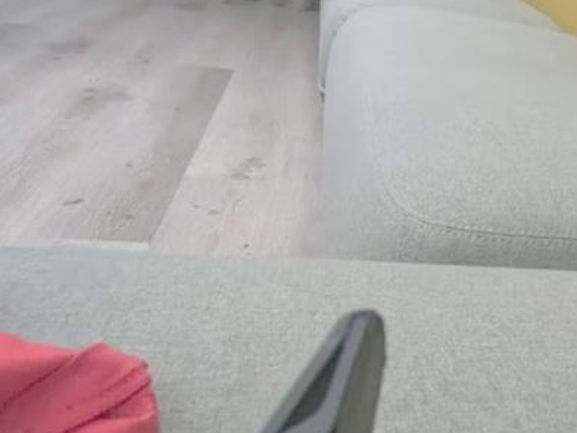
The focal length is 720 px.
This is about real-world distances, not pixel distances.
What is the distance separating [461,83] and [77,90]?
1.357 meters

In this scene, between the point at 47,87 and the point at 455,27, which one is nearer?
the point at 455,27

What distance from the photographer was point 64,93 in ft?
6.533

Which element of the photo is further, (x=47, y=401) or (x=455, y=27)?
(x=455, y=27)

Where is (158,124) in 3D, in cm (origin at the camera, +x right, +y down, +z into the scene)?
(-27.3, -20.3, 181.1)

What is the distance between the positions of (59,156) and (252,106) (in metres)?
0.557

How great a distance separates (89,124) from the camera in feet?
5.828

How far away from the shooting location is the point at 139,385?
0.224m

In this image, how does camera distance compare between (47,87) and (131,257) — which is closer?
(131,257)

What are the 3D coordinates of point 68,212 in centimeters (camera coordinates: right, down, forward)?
(-34.2, -0.1, 134.9)

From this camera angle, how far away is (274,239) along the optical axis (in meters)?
1.268

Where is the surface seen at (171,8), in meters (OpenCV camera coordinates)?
(-0.429, -0.820, 3.212)

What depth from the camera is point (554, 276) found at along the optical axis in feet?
1.298

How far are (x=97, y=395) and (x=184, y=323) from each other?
11.6 cm

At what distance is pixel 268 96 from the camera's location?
2101 mm

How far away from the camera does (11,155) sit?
1.577 meters

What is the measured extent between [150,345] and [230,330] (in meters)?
0.032

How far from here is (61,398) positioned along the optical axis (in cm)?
22.0

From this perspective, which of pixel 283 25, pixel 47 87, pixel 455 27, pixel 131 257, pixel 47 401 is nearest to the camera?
pixel 47 401

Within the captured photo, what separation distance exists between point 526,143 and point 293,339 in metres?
0.425

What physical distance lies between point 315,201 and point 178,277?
106.1cm

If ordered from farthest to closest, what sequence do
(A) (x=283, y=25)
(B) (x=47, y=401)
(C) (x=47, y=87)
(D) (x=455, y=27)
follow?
(A) (x=283, y=25) > (C) (x=47, y=87) > (D) (x=455, y=27) > (B) (x=47, y=401)

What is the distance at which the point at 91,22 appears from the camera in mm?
2773
